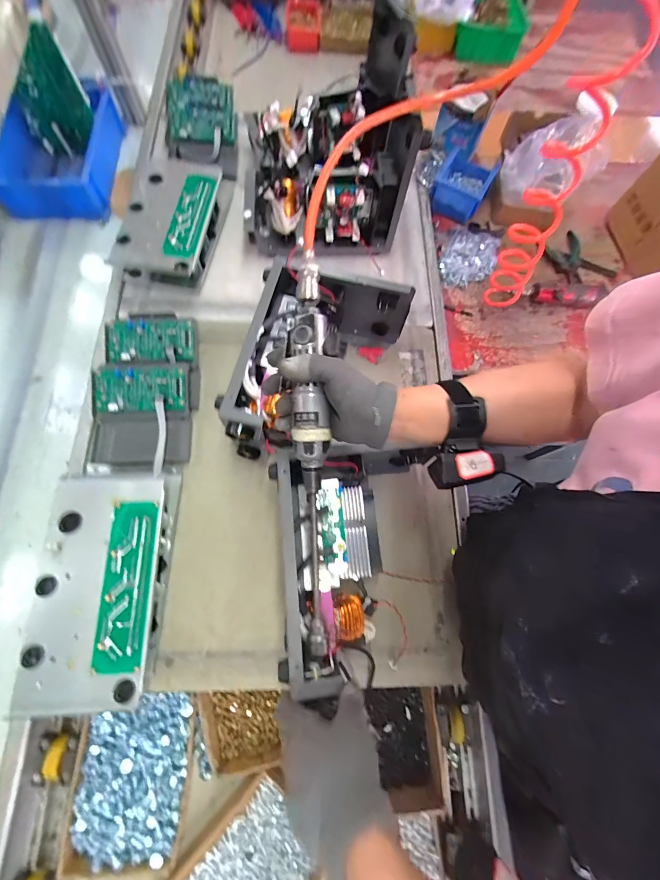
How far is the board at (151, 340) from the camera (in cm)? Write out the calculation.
Endpoints: (105, 339), (197, 339)
Actual size ≈ 16.0 cm
Apparent size = 197 - 105 = 92 px
Focal length ≈ 350 px
Distance from the camera = focal length · actual size / apparent size = 350 · 16.0 / 92 = 60.9 cm
